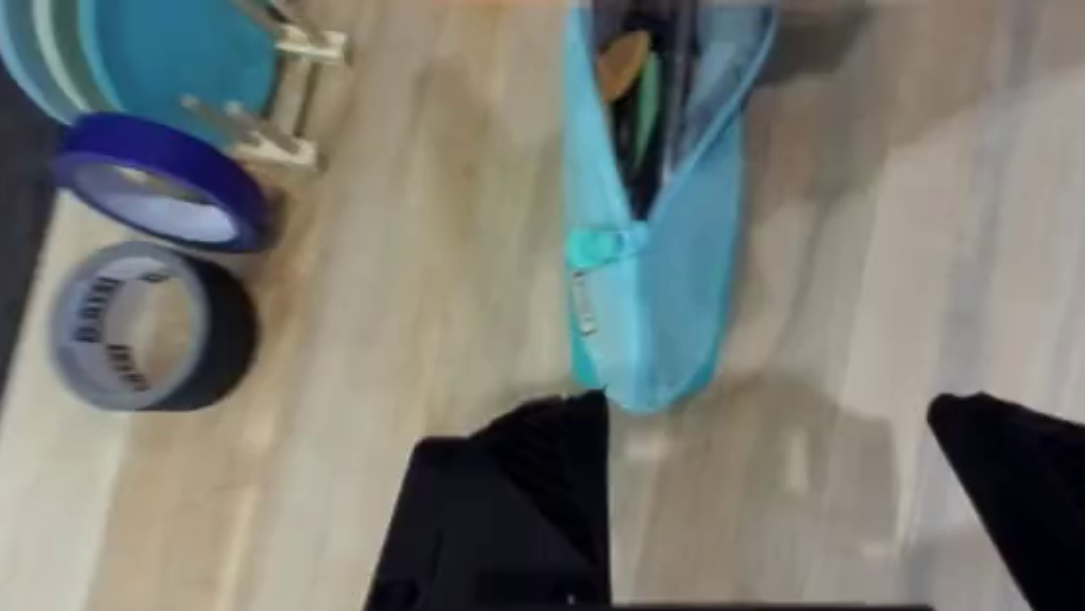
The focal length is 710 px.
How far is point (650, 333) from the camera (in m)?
0.32
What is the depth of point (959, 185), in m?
0.40
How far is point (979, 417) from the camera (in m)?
0.18
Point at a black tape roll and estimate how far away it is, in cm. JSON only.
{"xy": [92, 323], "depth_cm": 40.7}
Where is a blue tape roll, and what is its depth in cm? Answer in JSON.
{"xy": [195, 181], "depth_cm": 35.4}
